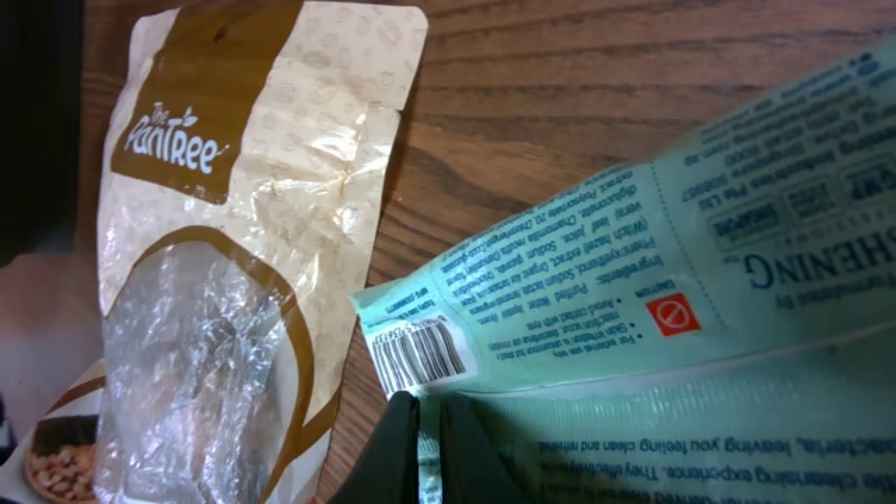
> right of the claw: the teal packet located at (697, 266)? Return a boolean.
True
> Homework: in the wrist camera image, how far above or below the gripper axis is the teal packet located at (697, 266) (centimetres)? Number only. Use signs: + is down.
-4.1
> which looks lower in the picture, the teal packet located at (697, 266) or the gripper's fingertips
The gripper's fingertips
